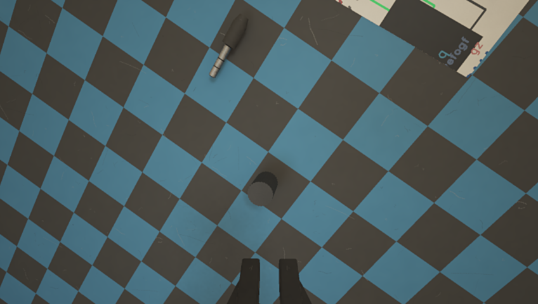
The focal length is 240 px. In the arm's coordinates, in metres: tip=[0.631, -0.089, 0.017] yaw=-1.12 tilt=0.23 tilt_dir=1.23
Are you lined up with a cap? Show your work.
Cap: at (262, 189)
Spot straight below the gripper: (288, 192)
Gap right in the image: about -0.018 m
Gap up in the image: about 0.013 m
Image right, in the arm's axes = (cos(yaw), sin(yaw)) = (cos(-1.12), sin(-1.12)) = (0.436, -0.900)
Image up, in the arm's axes = (-sin(yaw), cos(yaw)) = (0.900, 0.436)
Move = gap right * image right + gap up * image up = -0.018 * (0.436, -0.900) + 0.013 * (0.900, 0.436) = (0.004, 0.022) m
Target = tip + move = (0.631, -0.089) + (0.004, 0.022) = (0.635, -0.067) m
Length of the move = sqrt(0.004^2 + 0.022^2) = 0.022 m
Lined up (within 0.02 m)? 0.022 >= 0.02, so no
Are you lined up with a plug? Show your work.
Plug: at (230, 42)
Spot straight below the gripper: (288, 192)
Gap right in the image: about -0.048 m
Gap up in the image: about 0.132 m
Image right, in the arm's axes = (cos(yaw), sin(yaw)) = (cos(-1.12), sin(-1.12)) = (0.436, -0.900)
Image up, in the arm's axes = (-sin(yaw), cos(yaw)) = (0.900, 0.436)
Move = gap right * image right + gap up * image up = -0.048 * (0.436, -0.900) + 0.132 * (0.900, 0.436) = (0.098, 0.101) m
Target = tip + move = (0.631, -0.089) + (0.098, 0.101) = (0.729, 0.012) m
Length of the move = sqrt(0.098^2 + 0.101^2) = 0.141 m
Lined up (within 0.02 m)? 0.141 >= 0.02, so no
